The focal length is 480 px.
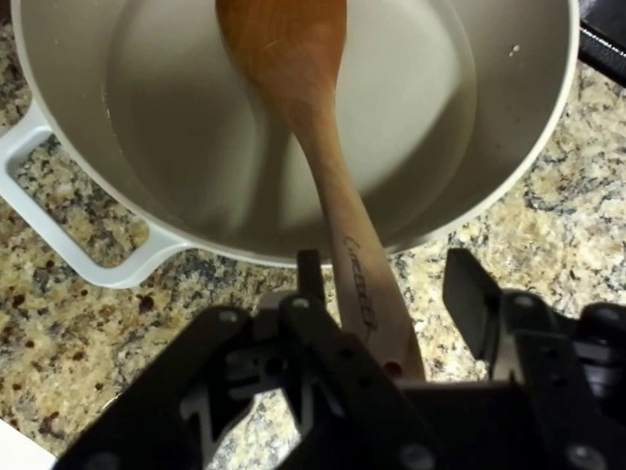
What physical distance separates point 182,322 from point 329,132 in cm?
14.2

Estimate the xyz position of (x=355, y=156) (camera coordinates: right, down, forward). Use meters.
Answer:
(0.027, -0.050, 0.305)

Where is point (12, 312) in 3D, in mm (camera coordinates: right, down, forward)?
(-176, 45, 275)

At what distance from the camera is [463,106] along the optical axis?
309 mm

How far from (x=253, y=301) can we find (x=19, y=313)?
5.35 inches

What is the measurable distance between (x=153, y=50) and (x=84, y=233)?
0.402 feet

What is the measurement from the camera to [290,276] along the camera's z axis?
11.54 inches

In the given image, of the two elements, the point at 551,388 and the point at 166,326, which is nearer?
the point at 551,388

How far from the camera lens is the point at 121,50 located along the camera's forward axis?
0.289 m

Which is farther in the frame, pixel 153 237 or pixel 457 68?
pixel 457 68

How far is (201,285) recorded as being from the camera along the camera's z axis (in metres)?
0.287

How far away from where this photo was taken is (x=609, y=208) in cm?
32.6

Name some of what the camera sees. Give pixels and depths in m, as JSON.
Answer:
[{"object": "spoon handle", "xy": [364, 286], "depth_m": 0.163}]

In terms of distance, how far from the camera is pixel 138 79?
29.5cm

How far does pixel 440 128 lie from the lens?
12.22 inches

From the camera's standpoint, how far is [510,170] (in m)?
0.210

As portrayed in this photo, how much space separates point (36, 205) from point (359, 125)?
0.637 feet
